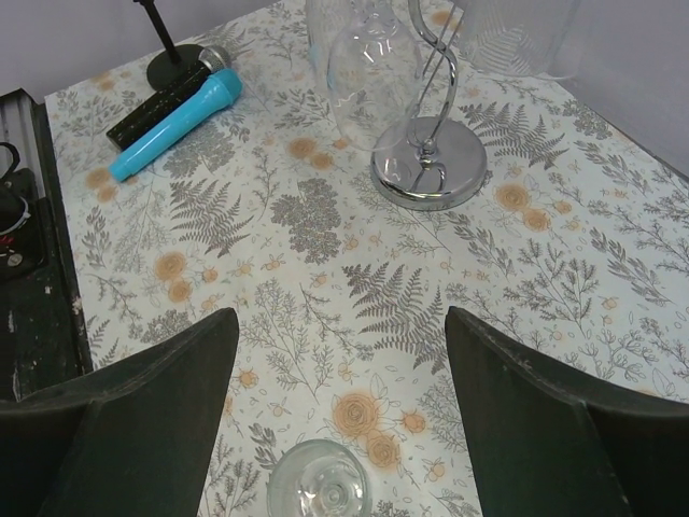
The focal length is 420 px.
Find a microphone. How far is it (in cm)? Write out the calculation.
Location: (221, 88)
Edges: (117, 180), (237, 75)
Apparent span = sqrt((237 - 117)^2 + (180 - 75)^2) = 159 px
True span: about 23.4 cm
Depth = focal length * true span / apparent span = 420 * 23.4 / 159 = 61.8 cm
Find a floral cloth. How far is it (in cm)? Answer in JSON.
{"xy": [259, 218], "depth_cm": 54.0}
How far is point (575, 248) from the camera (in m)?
0.468
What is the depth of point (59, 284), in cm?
53.0
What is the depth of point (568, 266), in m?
0.458
